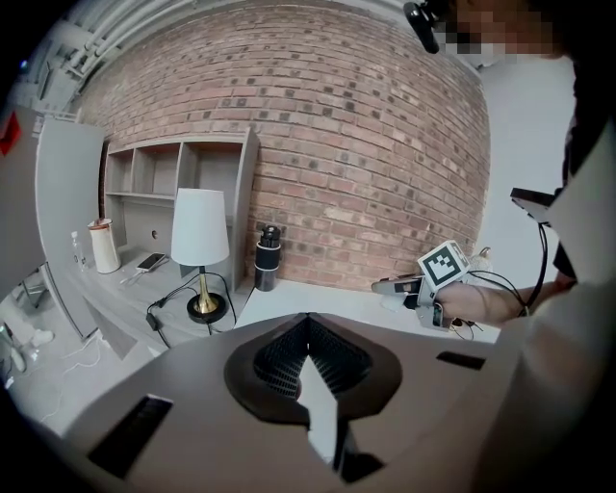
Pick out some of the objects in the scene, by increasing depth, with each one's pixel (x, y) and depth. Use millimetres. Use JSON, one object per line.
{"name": "white table lamp", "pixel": [199, 233], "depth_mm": 292}
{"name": "black tumbler", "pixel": [268, 252], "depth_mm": 503}

